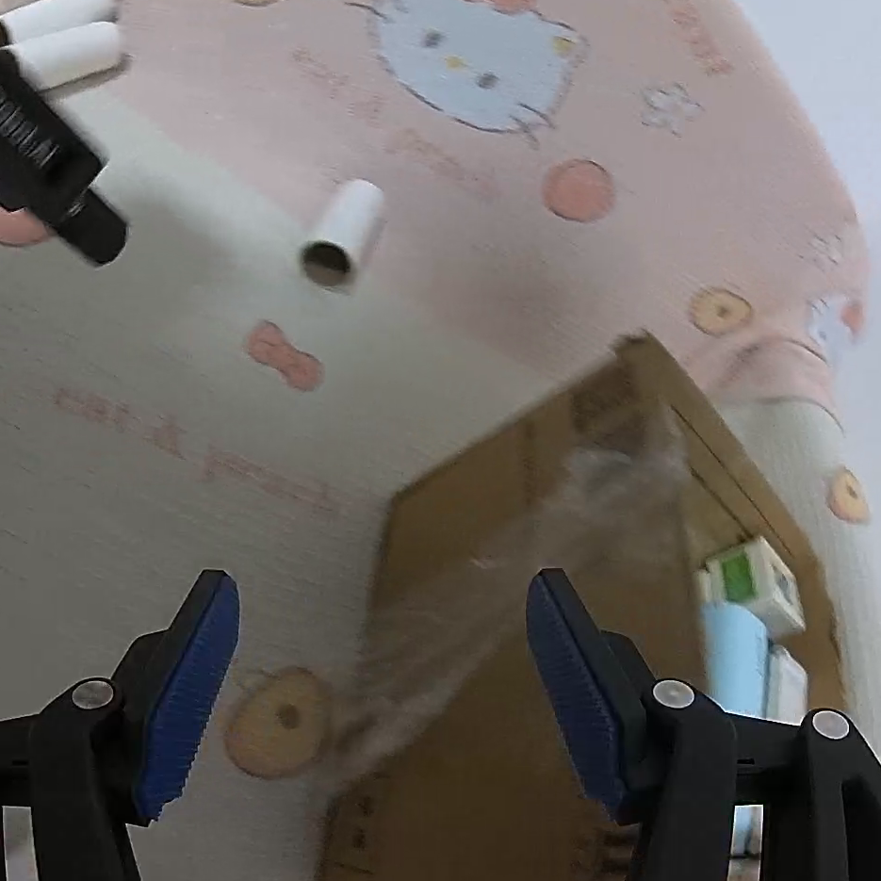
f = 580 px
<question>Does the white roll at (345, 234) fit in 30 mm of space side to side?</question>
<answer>No.</answer>
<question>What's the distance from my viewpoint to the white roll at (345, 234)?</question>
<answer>About 450 mm.</answer>
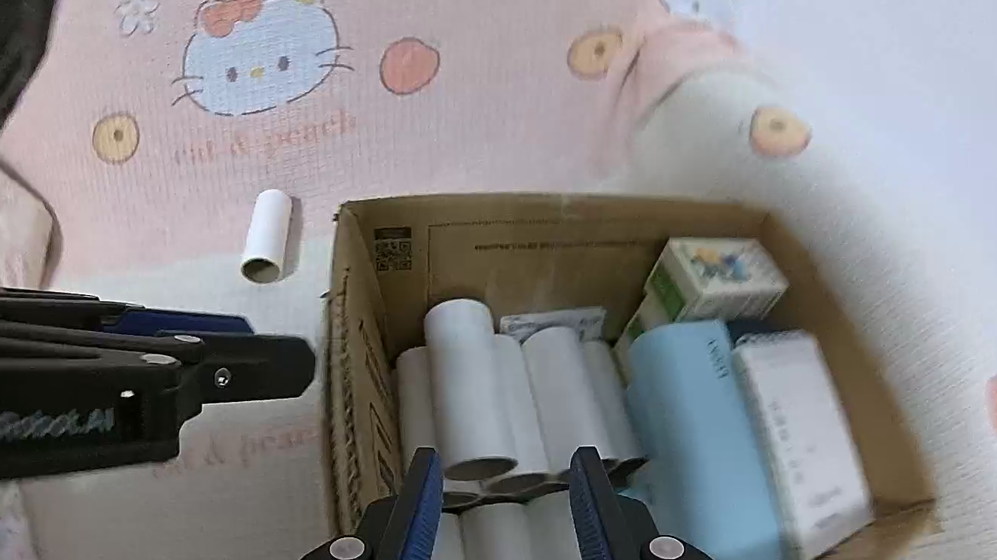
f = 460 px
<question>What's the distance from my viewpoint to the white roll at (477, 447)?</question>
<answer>About 241 mm.</answer>
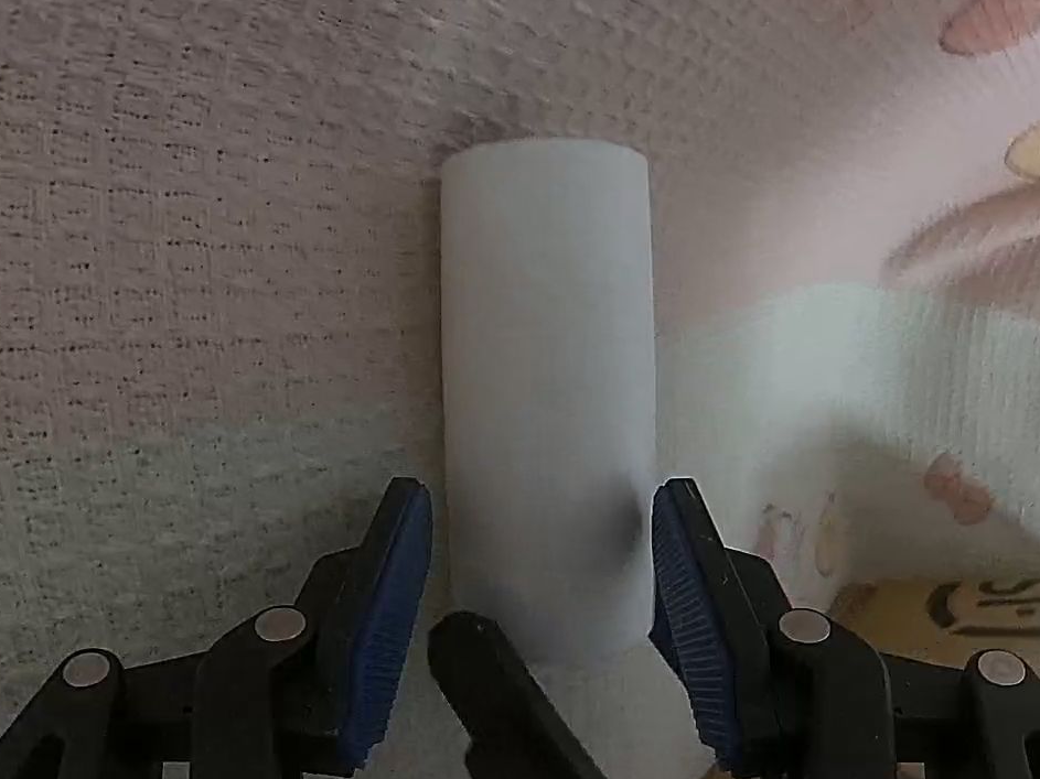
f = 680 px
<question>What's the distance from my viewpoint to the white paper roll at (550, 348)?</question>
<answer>About 121 mm.</answer>
